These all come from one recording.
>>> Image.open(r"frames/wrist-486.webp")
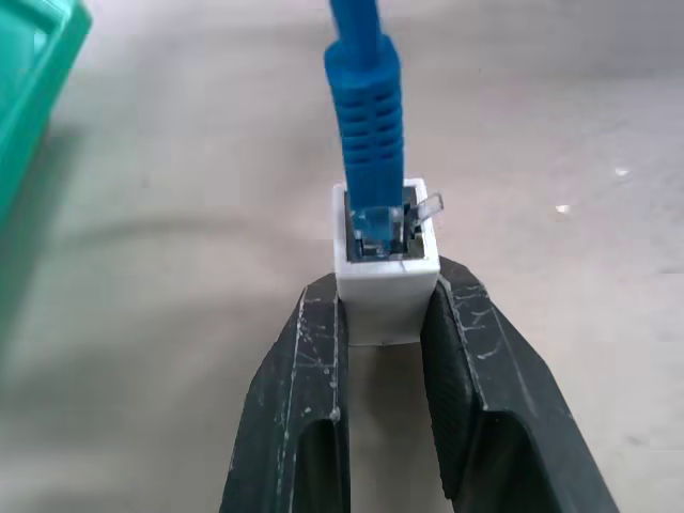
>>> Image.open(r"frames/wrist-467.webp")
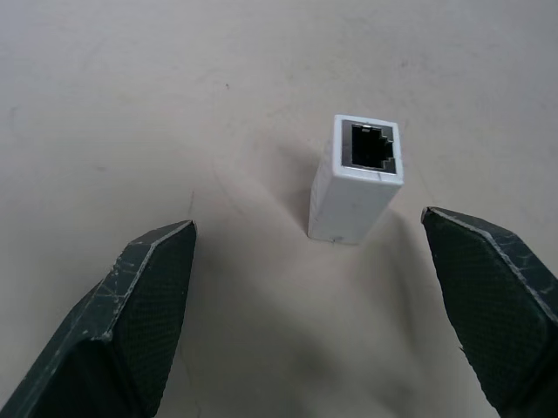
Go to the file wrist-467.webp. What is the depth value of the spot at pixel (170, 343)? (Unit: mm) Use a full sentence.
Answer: Seen from the camera, the spot at pixel (170, 343) lies at a depth of 74mm.
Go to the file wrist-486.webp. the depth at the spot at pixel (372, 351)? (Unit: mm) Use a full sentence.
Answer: From the lens, the spot at pixel (372, 351) is about 96mm away.
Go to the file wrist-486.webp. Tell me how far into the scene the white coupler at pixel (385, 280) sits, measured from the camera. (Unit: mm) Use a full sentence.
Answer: The white coupler at pixel (385, 280) sits 75mm from the camera.
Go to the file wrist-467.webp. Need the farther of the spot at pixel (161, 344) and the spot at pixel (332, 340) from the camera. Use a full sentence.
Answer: Of the spot at pixel (161, 344) and the spot at pixel (332, 340), the one with the larger depth is the spot at pixel (332, 340).
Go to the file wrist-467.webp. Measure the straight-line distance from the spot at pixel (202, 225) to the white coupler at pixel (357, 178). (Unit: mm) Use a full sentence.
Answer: In the real scene, the spot at pixel (202, 225) and the white coupler at pixel (357, 178) are separated by 49mm, point to point.
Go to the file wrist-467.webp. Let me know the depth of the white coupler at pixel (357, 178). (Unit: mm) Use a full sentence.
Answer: The camera is separated from the white coupler at pixel (357, 178) by 81mm.
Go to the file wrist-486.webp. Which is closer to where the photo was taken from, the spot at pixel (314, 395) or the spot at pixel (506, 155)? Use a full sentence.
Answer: Weighing the spot at pixel (314, 395) against the spot at pixel (506, 155) for camera distance, the nearer is the spot at pixel (314, 395).
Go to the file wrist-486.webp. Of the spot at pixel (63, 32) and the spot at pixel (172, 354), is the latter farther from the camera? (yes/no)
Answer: No.
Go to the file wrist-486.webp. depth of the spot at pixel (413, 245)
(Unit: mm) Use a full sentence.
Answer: From where the picture was taken, the spot at pixel (413, 245) is about 77mm away.
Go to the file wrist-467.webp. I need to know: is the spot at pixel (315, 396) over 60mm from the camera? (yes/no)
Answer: Yes.
